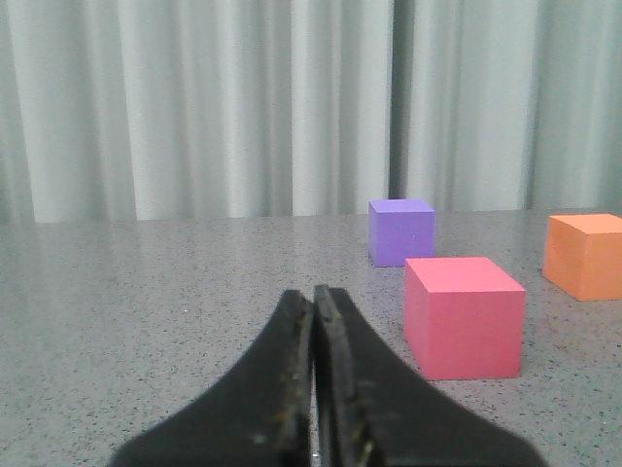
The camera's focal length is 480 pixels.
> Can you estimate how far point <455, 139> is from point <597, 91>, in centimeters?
Around 20.9 cm, point to point.
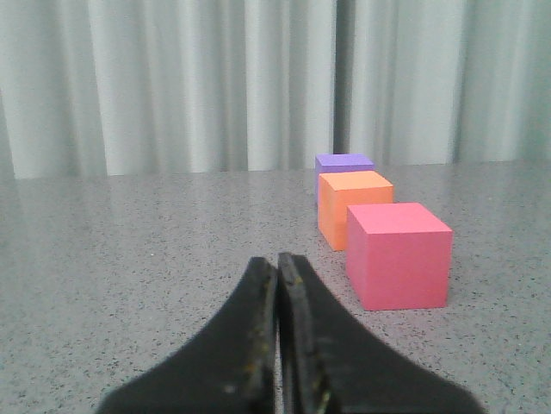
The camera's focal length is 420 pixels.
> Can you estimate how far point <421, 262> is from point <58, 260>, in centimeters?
Around 32.2 cm, point to point.
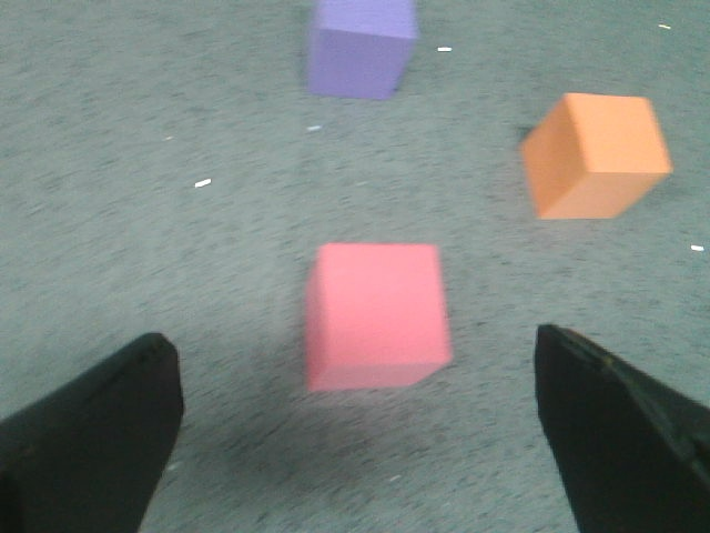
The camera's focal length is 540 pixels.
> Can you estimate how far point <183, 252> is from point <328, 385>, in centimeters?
Around 11.4 cm, point to point.
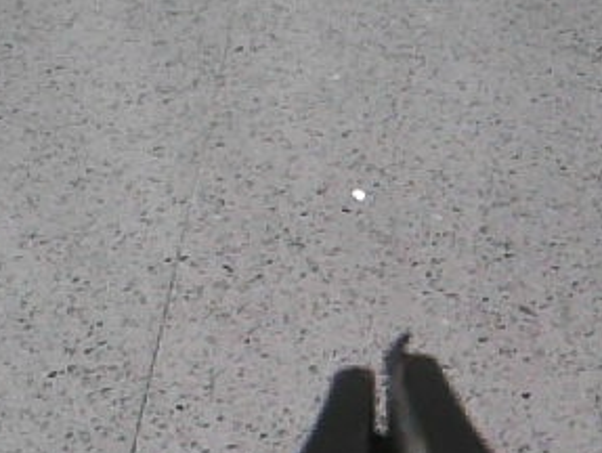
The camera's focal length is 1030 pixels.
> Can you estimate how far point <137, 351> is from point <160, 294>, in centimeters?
Around 2.4 cm, point to point.
